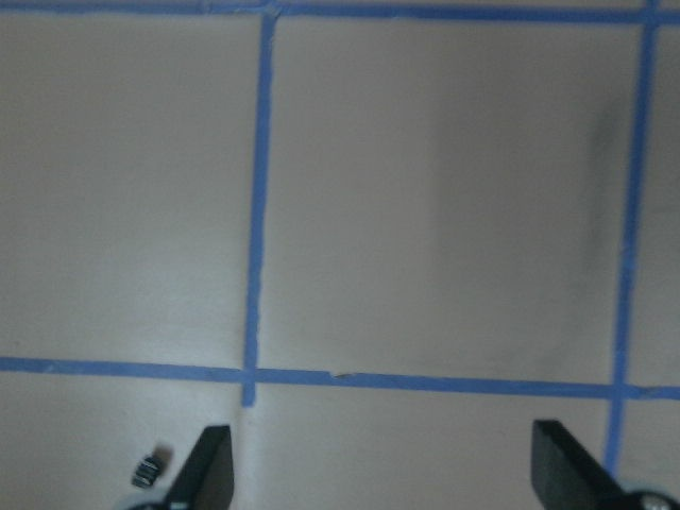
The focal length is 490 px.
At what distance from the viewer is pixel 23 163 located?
1.088 ft

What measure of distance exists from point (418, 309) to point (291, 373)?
95 millimetres

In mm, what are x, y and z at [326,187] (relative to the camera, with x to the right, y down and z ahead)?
(-10, -44, 325)

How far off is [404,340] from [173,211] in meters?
0.176

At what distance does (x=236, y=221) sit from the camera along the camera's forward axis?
328 millimetres

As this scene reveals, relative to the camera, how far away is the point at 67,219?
332mm

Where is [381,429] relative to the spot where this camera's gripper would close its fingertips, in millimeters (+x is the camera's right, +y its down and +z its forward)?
(15, 60, 172)

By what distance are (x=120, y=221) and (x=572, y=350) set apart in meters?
0.312

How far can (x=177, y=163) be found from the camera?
0.327 m

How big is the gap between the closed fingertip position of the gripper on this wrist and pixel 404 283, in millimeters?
173

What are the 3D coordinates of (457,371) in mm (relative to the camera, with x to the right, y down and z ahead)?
(76, 77, 328)

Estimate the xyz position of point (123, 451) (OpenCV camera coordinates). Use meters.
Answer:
(-0.151, 0.135, 0.340)

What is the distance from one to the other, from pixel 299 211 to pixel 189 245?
0.077 meters

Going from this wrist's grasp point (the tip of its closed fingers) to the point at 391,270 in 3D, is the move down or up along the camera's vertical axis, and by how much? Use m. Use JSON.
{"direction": "up", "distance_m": 0.047}

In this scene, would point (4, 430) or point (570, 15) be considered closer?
point (570, 15)

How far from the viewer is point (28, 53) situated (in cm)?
32.7

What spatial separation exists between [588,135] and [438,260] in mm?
125

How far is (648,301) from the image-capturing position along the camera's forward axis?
0.321 metres

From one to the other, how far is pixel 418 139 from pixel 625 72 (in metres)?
0.138

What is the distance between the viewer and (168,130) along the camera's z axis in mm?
326

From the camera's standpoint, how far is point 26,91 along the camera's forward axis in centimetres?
32.9

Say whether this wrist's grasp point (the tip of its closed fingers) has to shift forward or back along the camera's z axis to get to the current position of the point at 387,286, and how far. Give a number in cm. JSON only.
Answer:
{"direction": "forward", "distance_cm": 16.7}

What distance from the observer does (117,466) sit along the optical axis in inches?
13.41
